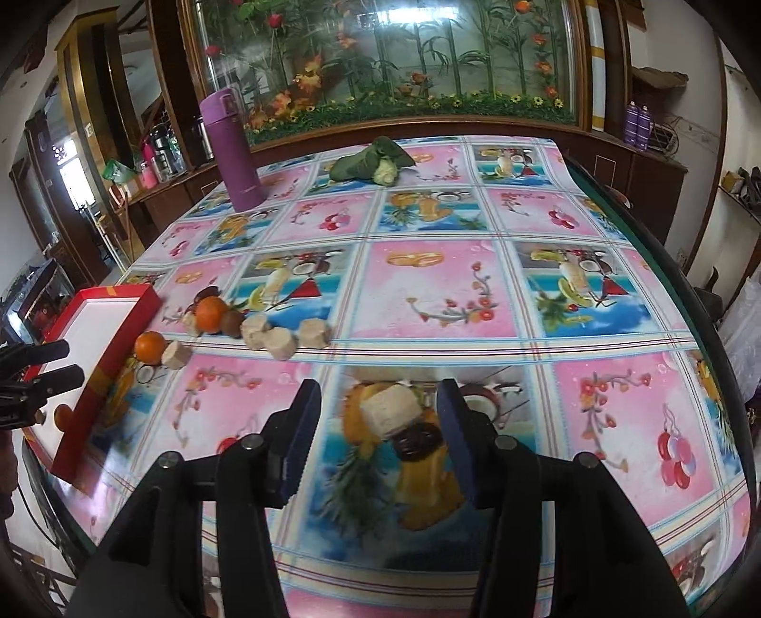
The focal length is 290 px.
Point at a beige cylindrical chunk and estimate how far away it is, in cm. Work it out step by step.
Location: (389, 410)
Endpoints: (366, 424), (415, 397)
Size in pixels = √((415 − 366)² + (424 − 397)²) = 56 px
True size ≈ 3.0 cm
Distance = focal length × true size ÷ size in pixels = 290 × 3.0 ÷ 56 = 15.5 cm
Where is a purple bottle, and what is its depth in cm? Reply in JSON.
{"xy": [226, 134], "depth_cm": 36.2}
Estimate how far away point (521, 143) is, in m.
0.434
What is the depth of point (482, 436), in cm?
8.2
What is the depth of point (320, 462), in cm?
15.2
